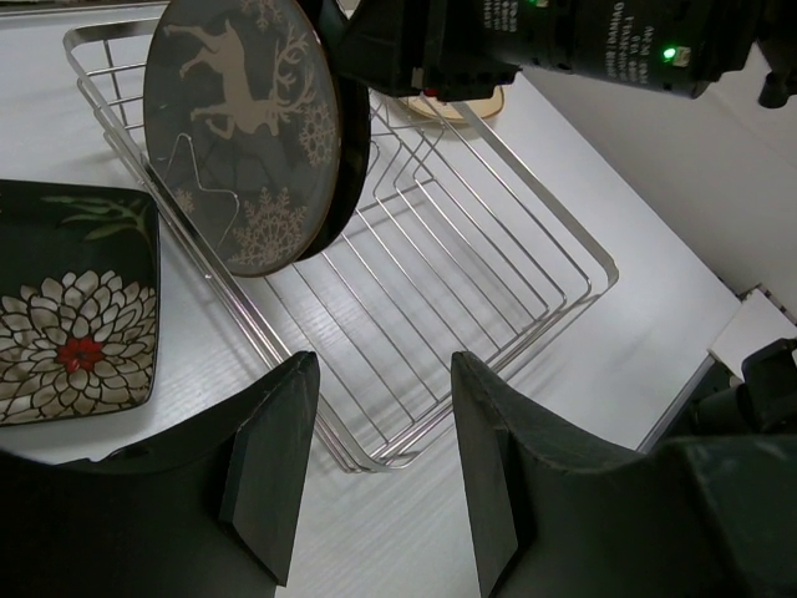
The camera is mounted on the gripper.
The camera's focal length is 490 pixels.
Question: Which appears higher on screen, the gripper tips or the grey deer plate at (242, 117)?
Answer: the grey deer plate at (242, 117)

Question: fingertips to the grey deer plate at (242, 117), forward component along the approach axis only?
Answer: 243 millimetres

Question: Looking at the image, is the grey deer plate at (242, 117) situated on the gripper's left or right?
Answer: left

